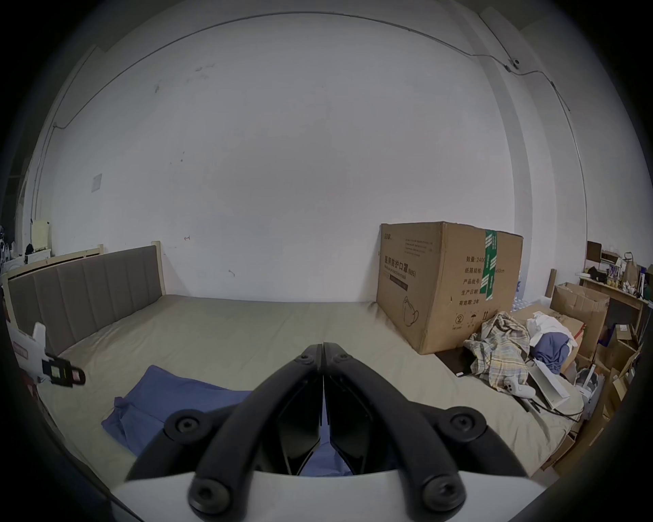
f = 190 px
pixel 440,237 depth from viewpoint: 56.9 centimetres
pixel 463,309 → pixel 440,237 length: 30.5 centimetres
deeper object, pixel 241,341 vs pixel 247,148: pixel 247,148
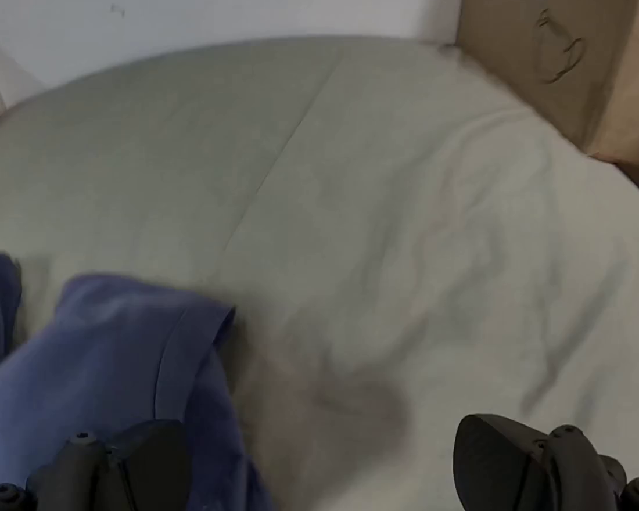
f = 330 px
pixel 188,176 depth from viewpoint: 29.7 centimetres
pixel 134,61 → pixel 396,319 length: 103.1 centimetres
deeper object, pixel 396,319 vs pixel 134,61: pixel 134,61
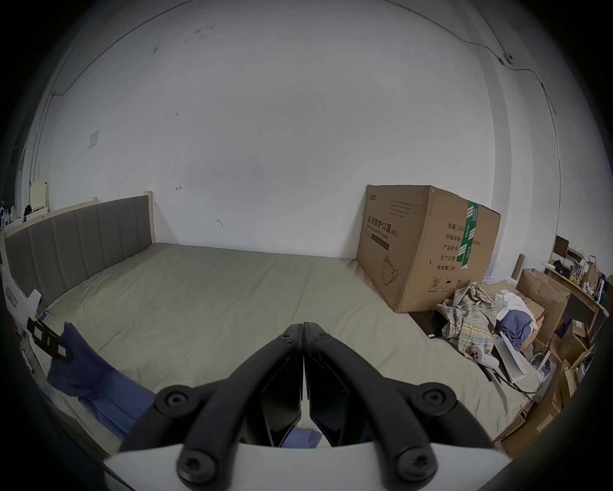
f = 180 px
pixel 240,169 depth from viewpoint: 100.6 centimetres
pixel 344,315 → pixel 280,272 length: 40.9 centimetres
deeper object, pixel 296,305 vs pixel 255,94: pixel 255,94
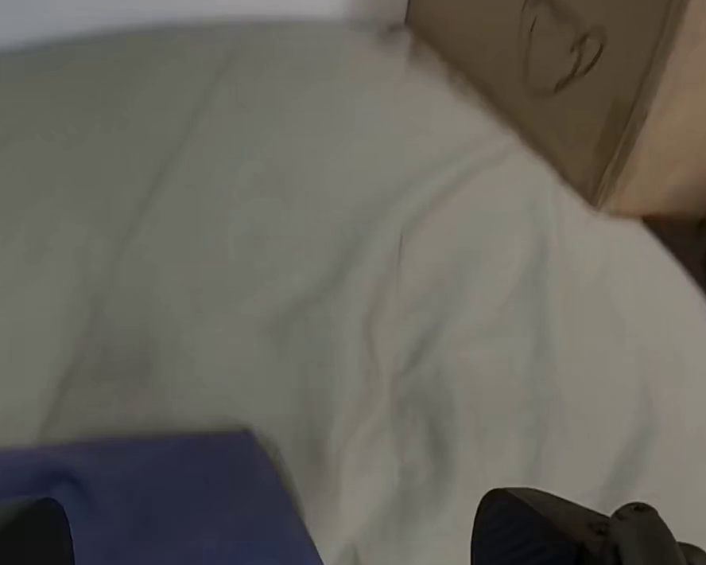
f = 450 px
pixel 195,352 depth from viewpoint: 22.1 centimetres
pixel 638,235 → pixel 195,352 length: 39.0 centimetres
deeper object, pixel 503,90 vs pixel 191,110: pixel 503,90
